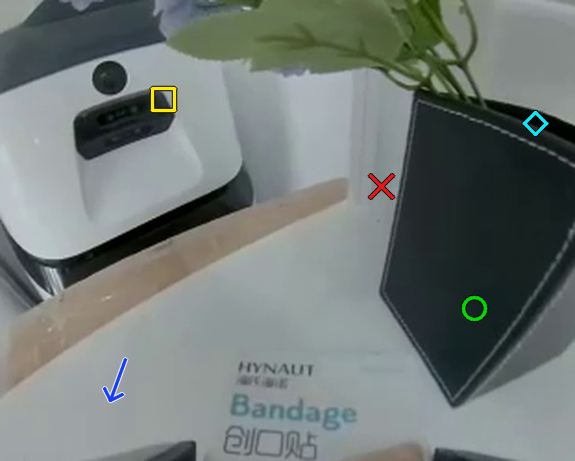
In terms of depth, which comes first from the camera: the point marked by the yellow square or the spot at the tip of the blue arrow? That would be the spot at the tip of the blue arrow.
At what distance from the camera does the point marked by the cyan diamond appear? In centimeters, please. I'd estimate 11.2 centimeters.
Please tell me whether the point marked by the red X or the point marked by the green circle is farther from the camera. The point marked by the red X sits farther back.
